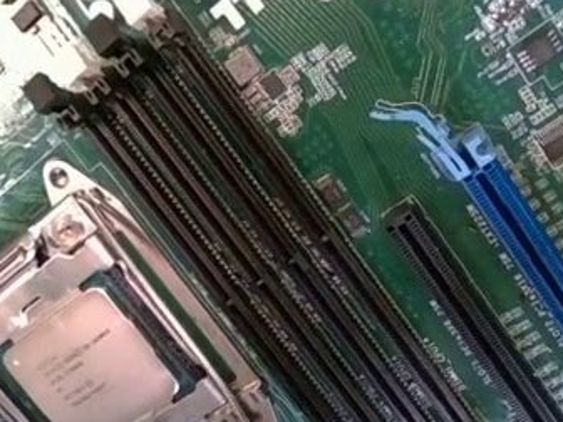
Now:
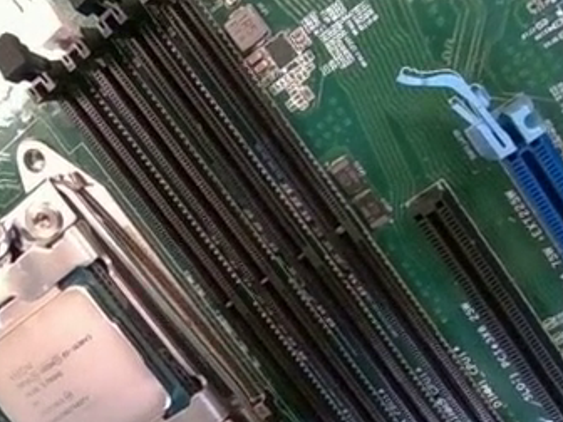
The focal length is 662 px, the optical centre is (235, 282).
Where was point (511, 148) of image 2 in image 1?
[467, 172]
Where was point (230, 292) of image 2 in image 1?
[230, 291]
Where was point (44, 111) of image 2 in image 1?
[67, 135]
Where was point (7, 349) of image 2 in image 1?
[34, 342]
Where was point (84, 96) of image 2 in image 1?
[103, 123]
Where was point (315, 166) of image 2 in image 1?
[303, 184]
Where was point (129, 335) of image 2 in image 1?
[142, 330]
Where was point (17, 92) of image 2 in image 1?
[43, 119]
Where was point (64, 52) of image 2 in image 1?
[88, 89]
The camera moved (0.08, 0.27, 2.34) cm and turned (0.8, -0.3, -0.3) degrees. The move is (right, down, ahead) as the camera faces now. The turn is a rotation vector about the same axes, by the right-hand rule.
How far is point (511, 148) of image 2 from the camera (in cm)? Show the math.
Same point in image 1: (467, 172)
Lens distortion: small
Corrected for the turn = (467, 172) rotated by (-0.8, 0.3, 0.3) degrees = (471, 183)
Shift in x = 471 - 511 = -40 px
Pixels from centre = 471 - 235 = 236 px
Depth = (focal length * move right - pixels from centre * move ahead) / shift = (662 * 0.08 - 236 * 2.34) / (-40) = (52.96 - 552.24) / (-40) = -499.28 / (-40) = 12.5 cm
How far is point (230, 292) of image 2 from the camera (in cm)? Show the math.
Same point in image 1: (230, 291)
Lens distortion: small
Corrected for the turn = (230, 291) rotated by (-0.8, 0.3, 0.3) degrees = (233, 300)
Shift in y = 300 - 292 = 8 px, too small to triangulate
Estimated depth ~ 15.2 cm
